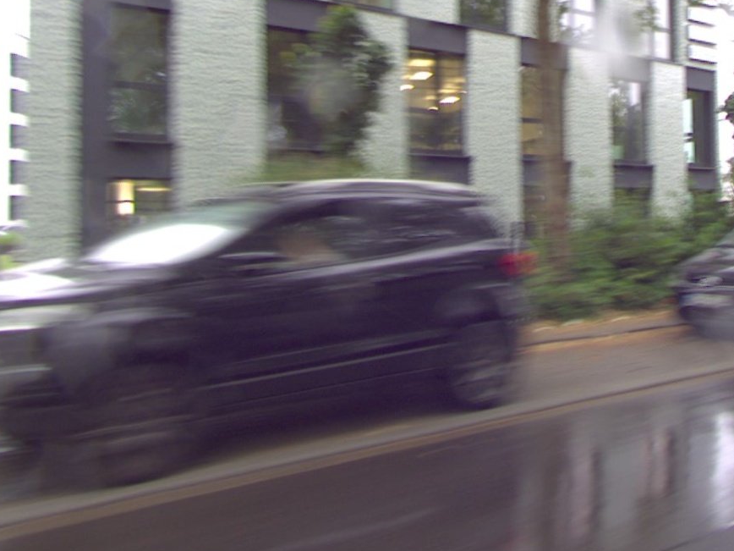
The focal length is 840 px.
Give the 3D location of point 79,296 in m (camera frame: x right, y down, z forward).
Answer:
(-1.51, 0.09, 4.75)

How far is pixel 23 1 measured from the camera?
16839mm

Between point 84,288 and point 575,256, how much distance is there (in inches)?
338

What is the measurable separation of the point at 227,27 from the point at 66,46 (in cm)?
345

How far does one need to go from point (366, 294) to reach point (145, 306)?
137 centimetres

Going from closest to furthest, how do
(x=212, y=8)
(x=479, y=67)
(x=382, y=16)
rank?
(x=212, y=8) < (x=382, y=16) < (x=479, y=67)

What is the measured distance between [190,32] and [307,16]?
2.99 m

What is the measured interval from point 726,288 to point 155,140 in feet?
43.6

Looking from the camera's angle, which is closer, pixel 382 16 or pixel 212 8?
pixel 212 8

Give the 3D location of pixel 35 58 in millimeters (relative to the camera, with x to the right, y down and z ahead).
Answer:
(-6379, -4079, 17008)

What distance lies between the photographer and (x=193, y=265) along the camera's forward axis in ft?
16.4

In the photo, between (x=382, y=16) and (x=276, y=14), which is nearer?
(x=276, y=14)

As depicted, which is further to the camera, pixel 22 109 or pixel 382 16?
pixel 382 16

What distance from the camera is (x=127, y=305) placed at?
483cm

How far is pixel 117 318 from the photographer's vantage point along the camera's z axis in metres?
4.66

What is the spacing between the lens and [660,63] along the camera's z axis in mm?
27280

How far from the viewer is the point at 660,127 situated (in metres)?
27.3

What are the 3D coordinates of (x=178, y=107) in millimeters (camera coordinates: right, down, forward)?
(-4005, -3513, 18541)

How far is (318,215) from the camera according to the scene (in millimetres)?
5814

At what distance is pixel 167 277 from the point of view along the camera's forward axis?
16.1 feet

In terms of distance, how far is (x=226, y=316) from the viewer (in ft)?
16.5

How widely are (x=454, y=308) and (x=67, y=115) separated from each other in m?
13.6

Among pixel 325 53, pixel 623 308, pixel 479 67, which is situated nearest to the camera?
pixel 623 308
